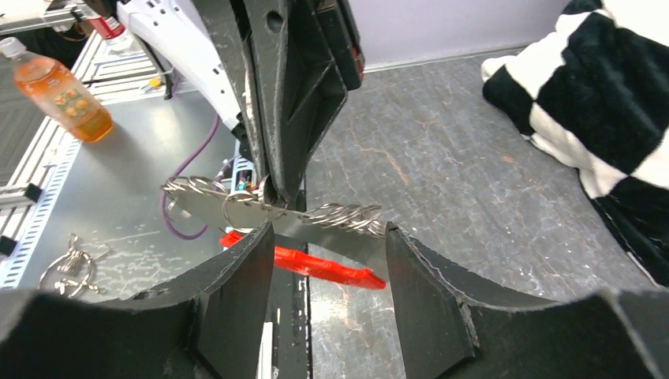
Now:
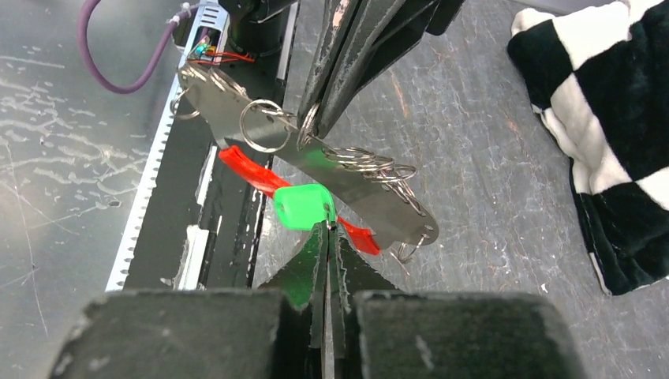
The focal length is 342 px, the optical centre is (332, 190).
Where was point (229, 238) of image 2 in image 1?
[288, 324]
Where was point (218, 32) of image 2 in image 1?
[250, 171]
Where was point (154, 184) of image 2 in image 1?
hidden
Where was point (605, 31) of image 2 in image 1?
[545, 62]
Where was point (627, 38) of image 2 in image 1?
[562, 63]
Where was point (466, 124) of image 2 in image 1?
[463, 172]
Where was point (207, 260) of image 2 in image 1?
[275, 346]
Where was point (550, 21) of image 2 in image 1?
[504, 66]
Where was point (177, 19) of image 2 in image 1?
[221, 173]
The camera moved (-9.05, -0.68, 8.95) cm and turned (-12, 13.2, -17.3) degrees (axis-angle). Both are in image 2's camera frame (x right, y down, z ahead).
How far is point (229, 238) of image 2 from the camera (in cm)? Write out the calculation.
Same point in image 1: (288, 324)
Lens distortion: small
With the camera's turn undone = (288, 324) rotated by (12, -13.2, 17.3) degrees = (181, 223)
Parallax in x = 181 − 229 = -48 px
Pixels from centre = 181 − 332 = -151 px
Depth = (focal length × move right − pixels from centre × move ahead) / parallax = (342 × (-9.05) − (-151) × 8.95) / (-48) = (-3095.1 − (-1351.45)) / (-48) = -1743.65 / (-48) = 36.3 cm
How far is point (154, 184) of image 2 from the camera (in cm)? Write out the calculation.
Same point in image 1: hidden, so can't triangulate
Estimated depth ≈ 35.7 cm
